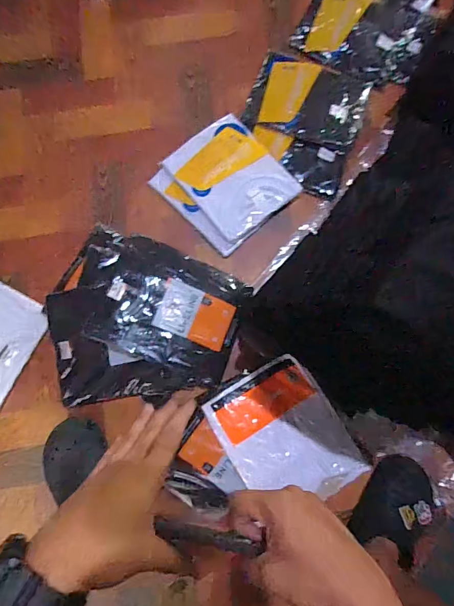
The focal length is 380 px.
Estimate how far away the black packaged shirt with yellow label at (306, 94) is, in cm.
83.9
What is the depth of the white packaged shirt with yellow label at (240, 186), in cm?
79.9
